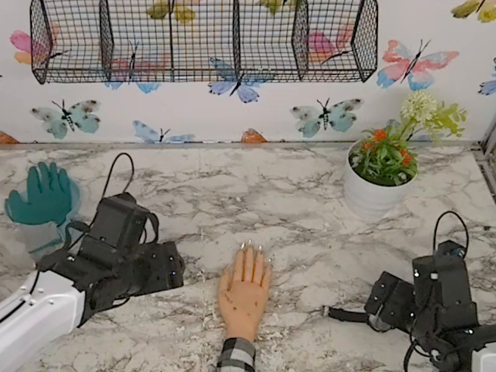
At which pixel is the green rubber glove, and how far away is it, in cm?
(51, 196), 113.9 cm
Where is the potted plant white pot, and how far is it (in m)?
(382, 163), 0.998 m
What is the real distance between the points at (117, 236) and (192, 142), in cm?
63.2
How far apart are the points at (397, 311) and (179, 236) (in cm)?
42.1
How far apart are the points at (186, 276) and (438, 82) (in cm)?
64.2
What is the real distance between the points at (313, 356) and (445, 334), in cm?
29.9
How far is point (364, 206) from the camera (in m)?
1.083
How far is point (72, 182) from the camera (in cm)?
117.5
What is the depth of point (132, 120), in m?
1.234
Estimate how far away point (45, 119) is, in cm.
122.2
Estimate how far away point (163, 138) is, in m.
1.265
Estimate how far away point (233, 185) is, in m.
1.167
